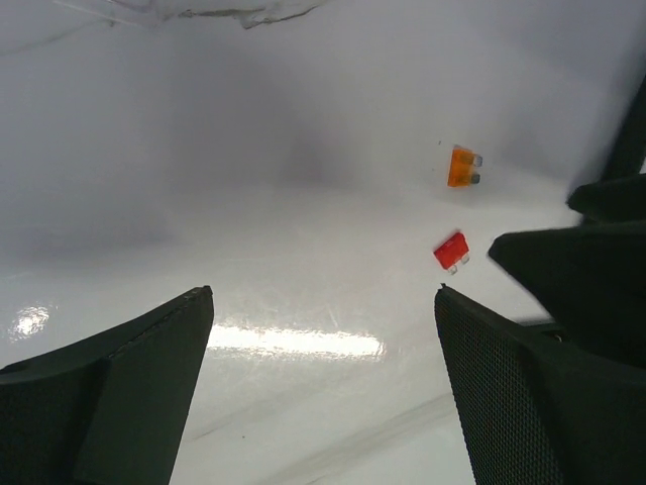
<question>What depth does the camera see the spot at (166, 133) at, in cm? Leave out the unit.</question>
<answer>15.9</answer>
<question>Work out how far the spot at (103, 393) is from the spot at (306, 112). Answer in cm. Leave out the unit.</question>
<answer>13.5</answer>
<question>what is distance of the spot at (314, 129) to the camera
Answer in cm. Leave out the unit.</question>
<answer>17.8</answer>
